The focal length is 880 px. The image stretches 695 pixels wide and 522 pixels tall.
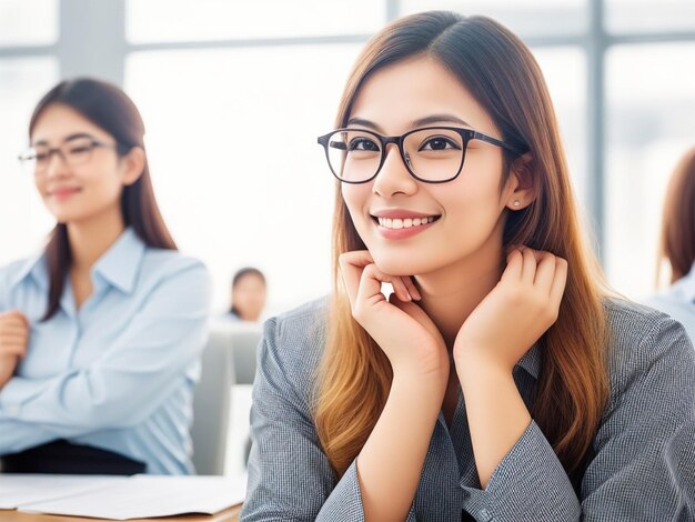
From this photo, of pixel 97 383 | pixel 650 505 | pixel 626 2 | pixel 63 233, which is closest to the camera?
pixel 650 505

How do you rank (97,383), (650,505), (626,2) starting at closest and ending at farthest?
(650,505) < (97,383) < (626,2)

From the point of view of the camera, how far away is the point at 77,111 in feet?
8.10

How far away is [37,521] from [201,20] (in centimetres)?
588

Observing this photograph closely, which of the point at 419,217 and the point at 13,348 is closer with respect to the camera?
the point at 419,217

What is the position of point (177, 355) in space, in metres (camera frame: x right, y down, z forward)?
(-0.45, 0.25, 2.35)

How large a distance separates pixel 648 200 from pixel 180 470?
5.06m

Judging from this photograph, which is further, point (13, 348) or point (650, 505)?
point (13, 348)

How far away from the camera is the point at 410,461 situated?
1.36 metres

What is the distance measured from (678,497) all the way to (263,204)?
18.5 feet

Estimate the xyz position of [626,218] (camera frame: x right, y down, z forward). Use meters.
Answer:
(2.09, -0.32, 6.57)

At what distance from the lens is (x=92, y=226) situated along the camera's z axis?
255 cm

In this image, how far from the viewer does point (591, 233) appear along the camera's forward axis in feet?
5.66

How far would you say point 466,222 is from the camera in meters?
1.41

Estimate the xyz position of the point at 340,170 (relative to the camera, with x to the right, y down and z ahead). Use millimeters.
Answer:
(-13, -157, 1527)

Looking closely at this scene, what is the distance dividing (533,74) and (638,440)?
0.60m

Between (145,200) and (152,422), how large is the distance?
2.17ft

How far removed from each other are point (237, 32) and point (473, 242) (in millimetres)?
5739

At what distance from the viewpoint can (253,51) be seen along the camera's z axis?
22.2ft

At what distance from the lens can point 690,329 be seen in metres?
2.40

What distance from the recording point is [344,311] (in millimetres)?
1608

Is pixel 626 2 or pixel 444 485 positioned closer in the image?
pixel 444 485

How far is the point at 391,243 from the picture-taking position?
1.43m
